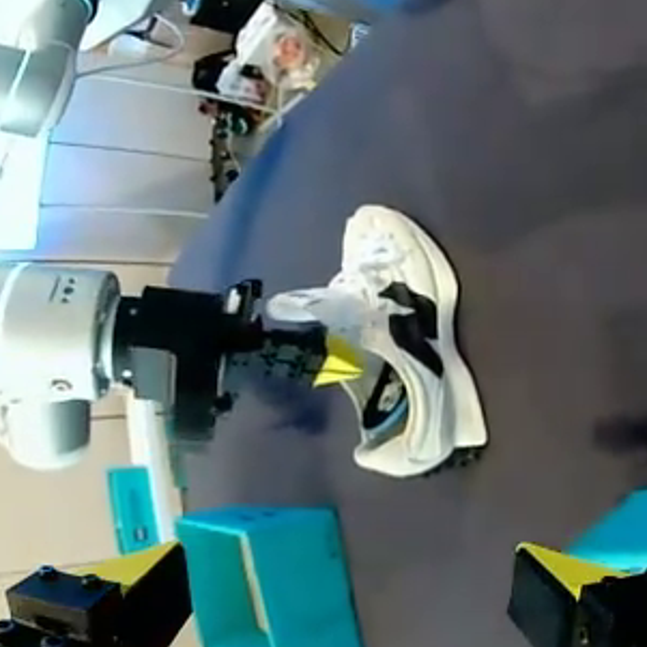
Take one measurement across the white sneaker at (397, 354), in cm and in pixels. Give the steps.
Actual size ≈ 20.9 cm
Opposite edges: (342, 262), (456, 451)
Size in pixels = √((456 - 342)² + (451 - 262)²) = 221 px
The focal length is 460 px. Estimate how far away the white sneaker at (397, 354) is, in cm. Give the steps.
Distance = focal length × actual size / size in pixels = 460 × 20.9 / 221 = 43.5 cm
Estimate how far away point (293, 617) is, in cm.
53.8
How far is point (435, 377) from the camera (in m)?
0.40
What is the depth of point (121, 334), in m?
0.28
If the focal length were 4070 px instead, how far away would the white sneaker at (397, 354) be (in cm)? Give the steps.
Distance = focal length × actual size / size in pixels = 4070 × 20.9 / 221 = 384.9 cm
